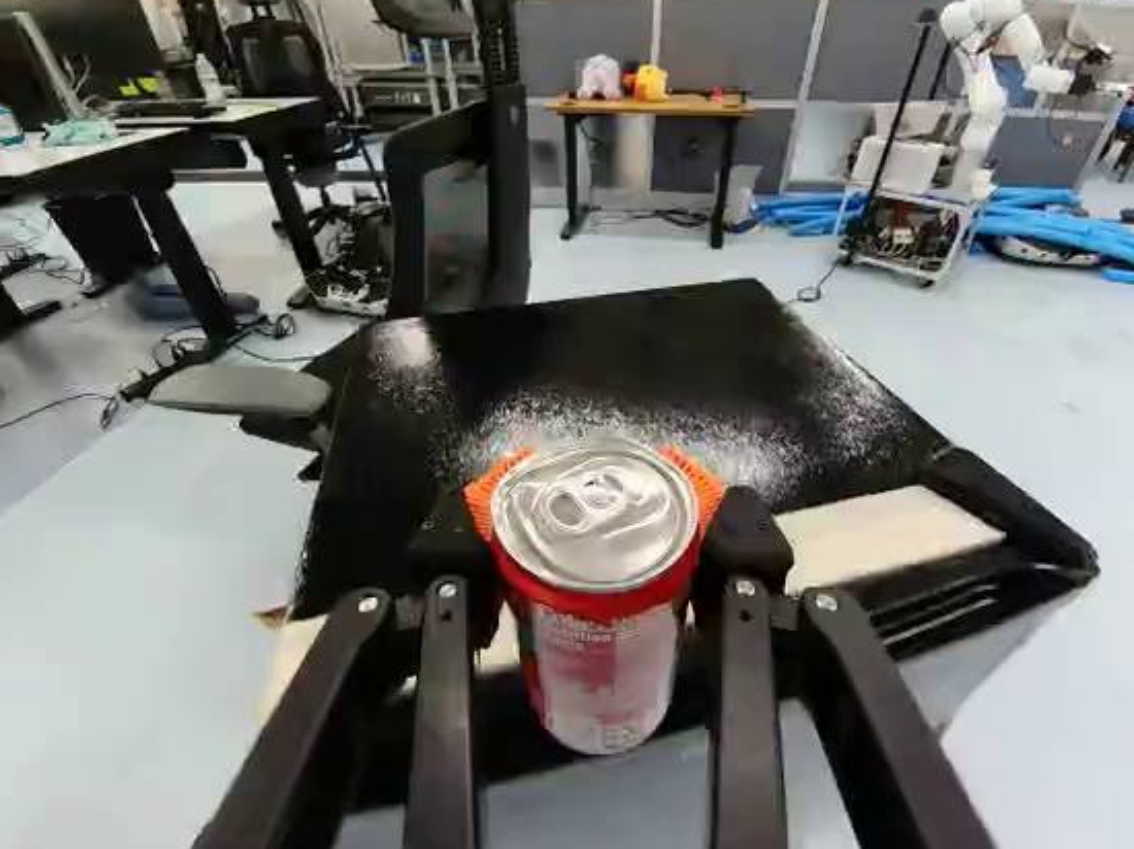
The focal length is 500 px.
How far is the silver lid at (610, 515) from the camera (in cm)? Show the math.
Physical span ≈ 5.7 cm
Opposite edges: (491, 515), (695, 515)
Span in the image = 695 - 491 = 204 px
Distance from the camera = focal length × physical span / span in the image = 500 × 5.7 / 204 = 14.0 cm
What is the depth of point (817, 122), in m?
2.833
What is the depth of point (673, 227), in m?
3.131
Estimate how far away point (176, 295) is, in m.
2.180
